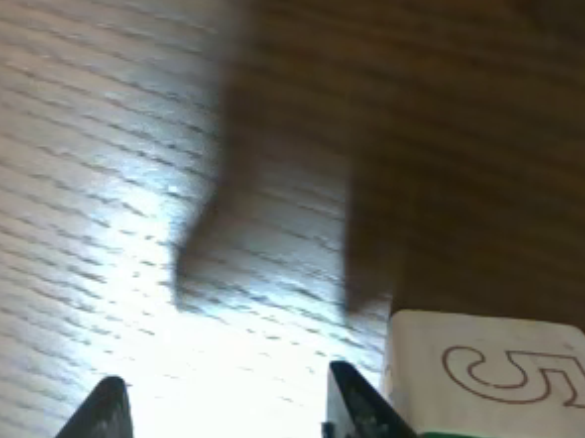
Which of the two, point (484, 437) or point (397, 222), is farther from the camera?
point (397, 222)

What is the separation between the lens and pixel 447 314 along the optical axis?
109 mm

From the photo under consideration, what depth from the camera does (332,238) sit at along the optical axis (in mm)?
106

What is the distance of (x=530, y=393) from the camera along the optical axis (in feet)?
0.30

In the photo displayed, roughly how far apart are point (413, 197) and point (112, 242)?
0.05m

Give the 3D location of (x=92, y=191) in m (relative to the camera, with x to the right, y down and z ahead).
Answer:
(-0.034, -0.005, 0.105)

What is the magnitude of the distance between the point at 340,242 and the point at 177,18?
0.04 m

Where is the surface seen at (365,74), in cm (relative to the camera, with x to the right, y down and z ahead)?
(1.1, -2.1, 9.6)

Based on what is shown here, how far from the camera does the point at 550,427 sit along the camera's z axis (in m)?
0.09

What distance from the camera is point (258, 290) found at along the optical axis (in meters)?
0.11

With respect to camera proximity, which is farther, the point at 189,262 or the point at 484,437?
the point at 189,262

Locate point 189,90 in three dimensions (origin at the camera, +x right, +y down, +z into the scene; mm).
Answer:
(-16, -20, 99)

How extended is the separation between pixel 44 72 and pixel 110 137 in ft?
0.05

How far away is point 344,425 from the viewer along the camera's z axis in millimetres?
87

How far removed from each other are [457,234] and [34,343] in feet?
0.26

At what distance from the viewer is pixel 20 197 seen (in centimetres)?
10.6

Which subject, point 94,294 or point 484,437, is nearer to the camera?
point 484,437

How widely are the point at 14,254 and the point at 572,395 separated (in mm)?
91

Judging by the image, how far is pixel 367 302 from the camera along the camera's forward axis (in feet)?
0.36

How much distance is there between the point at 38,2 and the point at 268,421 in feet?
0.27

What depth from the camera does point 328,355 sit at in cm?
11.4
